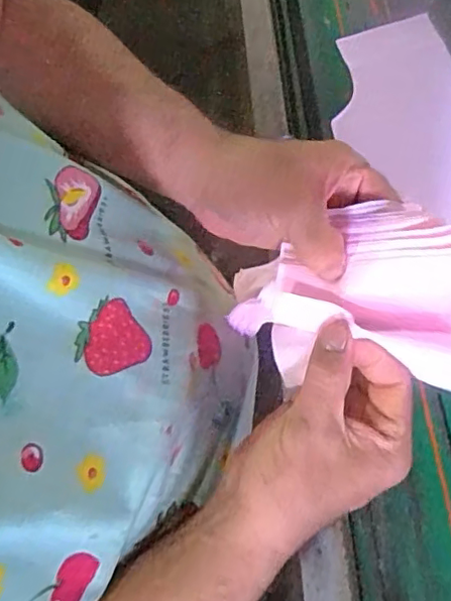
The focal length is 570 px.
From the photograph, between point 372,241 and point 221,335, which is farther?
point 221,335

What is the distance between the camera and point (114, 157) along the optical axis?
39.4 cm

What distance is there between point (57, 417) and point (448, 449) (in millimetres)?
330

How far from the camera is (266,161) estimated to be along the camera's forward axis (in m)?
0.340

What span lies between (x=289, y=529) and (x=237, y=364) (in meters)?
0.136

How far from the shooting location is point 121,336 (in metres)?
0.346

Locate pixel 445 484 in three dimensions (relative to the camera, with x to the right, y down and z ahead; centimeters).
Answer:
(18.3, 14.8, 48.8)

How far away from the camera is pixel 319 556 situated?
0.496 m

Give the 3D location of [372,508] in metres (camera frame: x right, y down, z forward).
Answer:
(0.124, 0.166, 0.498)

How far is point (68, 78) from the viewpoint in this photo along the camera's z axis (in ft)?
1.242

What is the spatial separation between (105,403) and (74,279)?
7.5 cm

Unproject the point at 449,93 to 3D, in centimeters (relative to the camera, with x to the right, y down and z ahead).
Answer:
(25.9, -23.8, 60.6)

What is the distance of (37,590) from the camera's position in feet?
1.046

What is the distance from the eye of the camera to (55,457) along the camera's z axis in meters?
0.316

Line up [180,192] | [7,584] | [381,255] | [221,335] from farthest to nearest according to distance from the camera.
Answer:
[221,335]
[180,192]
[381,255]
[7,584]

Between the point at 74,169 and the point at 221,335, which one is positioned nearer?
the point at 74,169

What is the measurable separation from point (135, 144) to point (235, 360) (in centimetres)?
17.2

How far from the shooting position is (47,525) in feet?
1.012

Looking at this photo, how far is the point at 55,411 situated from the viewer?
1.044 ft

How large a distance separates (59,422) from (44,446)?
1.3 cm

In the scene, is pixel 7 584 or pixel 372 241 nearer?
pixel 7 584

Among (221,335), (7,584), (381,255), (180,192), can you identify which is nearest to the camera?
(7,584)

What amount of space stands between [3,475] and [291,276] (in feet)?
0.580
